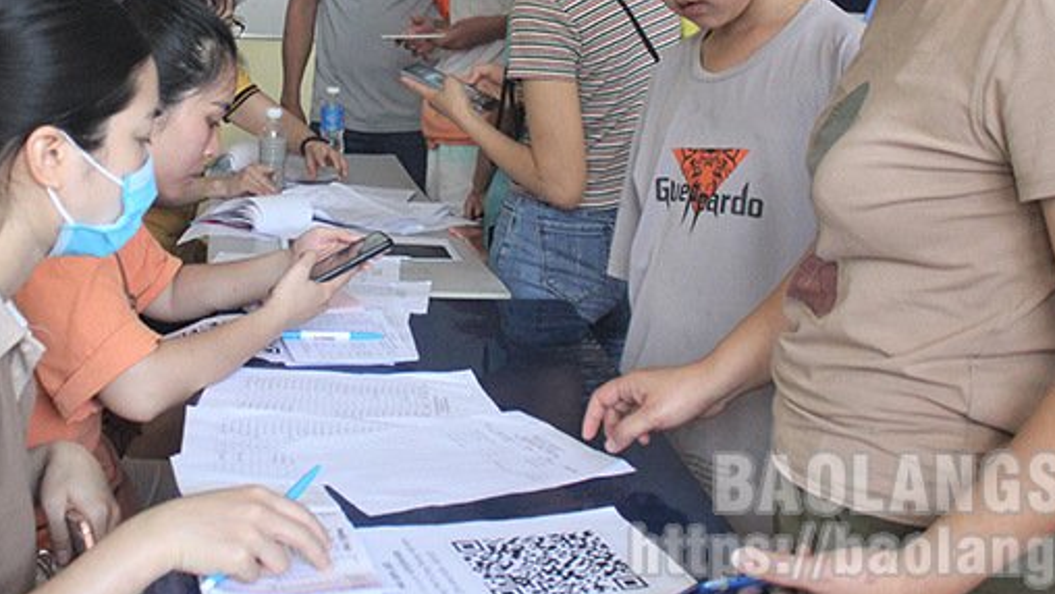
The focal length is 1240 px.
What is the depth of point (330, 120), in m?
3.062
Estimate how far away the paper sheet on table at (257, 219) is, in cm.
223.8
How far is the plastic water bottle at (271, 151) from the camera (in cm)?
276.6
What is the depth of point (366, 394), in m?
1.367
